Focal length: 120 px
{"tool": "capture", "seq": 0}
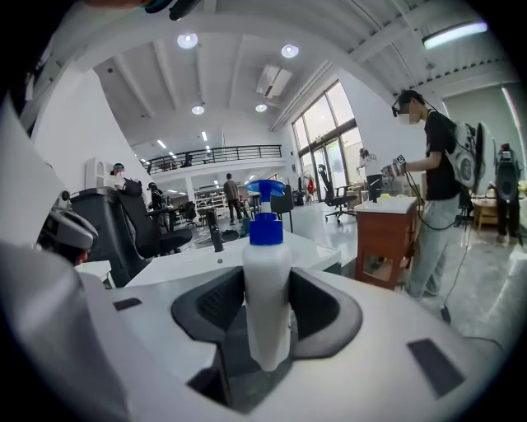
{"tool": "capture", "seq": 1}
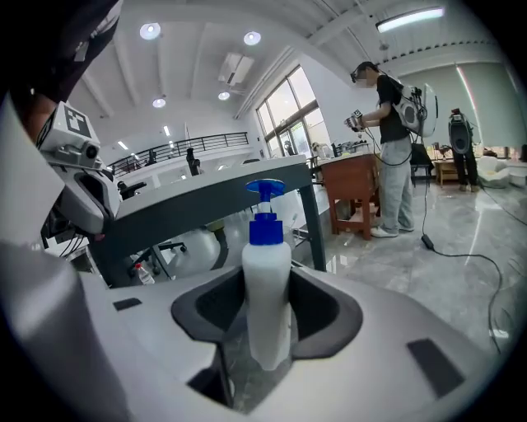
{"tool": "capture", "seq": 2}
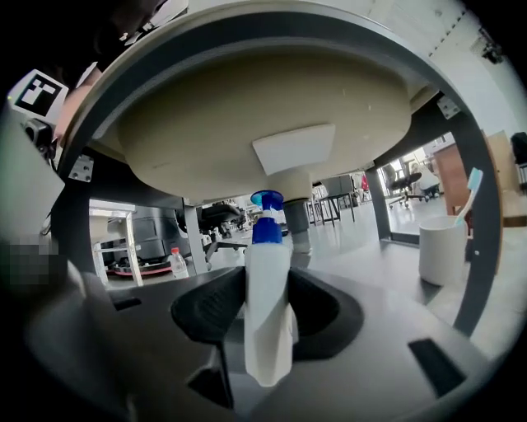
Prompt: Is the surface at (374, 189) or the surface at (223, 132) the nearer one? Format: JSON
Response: {"estimate": "surface at (223, 132)"}

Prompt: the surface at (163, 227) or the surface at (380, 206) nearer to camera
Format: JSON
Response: {"estimate": "surface at (380, 206)"}

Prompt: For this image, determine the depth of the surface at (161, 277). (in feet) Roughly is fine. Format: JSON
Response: {"estimate_ft": 2}

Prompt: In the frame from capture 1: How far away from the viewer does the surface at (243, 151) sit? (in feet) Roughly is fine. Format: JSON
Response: {"estimate_ft": 21}

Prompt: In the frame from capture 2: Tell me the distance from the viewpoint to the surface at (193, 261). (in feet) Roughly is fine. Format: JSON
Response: {"estimate_ft": 1}

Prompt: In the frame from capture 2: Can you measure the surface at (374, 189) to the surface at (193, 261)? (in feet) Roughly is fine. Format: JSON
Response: {"estimate_ft": 2}

